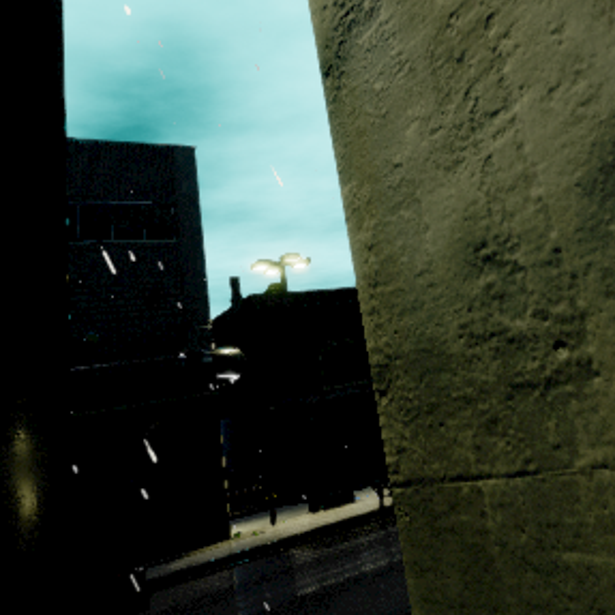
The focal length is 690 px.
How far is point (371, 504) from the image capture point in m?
27.0

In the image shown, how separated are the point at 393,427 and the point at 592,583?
0.51 metres

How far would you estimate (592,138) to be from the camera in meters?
0.92

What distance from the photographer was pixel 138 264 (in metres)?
27.7

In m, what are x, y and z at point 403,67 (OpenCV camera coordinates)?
(0.19, -0.49, 1.32)

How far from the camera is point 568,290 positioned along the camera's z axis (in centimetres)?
100

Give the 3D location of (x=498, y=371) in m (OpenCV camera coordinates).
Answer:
(0.32, 0.10, 1.16)

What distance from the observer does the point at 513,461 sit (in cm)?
115

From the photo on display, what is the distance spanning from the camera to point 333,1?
155 cm

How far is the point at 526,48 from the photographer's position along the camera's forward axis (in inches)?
40.1

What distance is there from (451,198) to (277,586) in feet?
56.8

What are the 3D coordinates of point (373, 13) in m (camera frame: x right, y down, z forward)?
(0.14, -0.64, 1.40)

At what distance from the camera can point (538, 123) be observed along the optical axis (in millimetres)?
1013

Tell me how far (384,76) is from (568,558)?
0.94 meters

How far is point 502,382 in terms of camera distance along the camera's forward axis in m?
1.15
